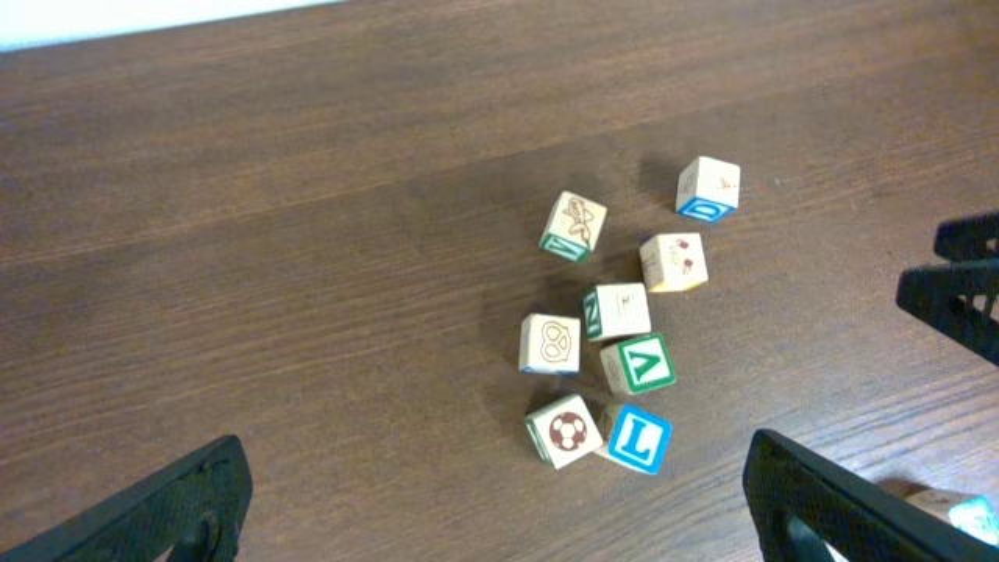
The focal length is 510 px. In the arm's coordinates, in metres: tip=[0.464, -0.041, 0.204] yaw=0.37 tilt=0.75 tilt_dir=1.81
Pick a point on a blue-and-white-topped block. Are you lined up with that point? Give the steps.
Blue-and-white-topped block: pixel (709, 178)
Going straight down, the gripper lands at: (455, 442)
Gap right in the picture ≈ 0.159 m
Gap up in the picture ≈ 0.167 m
Picture right, in the arm's axes = (cos(yaw), sin(yaw)) = (cos(0.37), sin(0.37)) = (0.932, 0.362)
Picture up, in the arm's axes = (-sin(yaw), cos(yaw)) = (-0.362, 0.932)
Move = gap right · picture right + gap up · picture up = 0.159 · (0.932, 0.362) + 0.167 · (-0.362, 0.932) = (0.088, 0.213) m
Target = tip + move = (0.464, -0.041) + (0.088, 0.213) = (0.552, 0.172) m
Length of the move = √(0.088² + 0.213²) = 0.230 m
Lined up (within 0.02 m)? 0.230 ≥ 0.02, so no
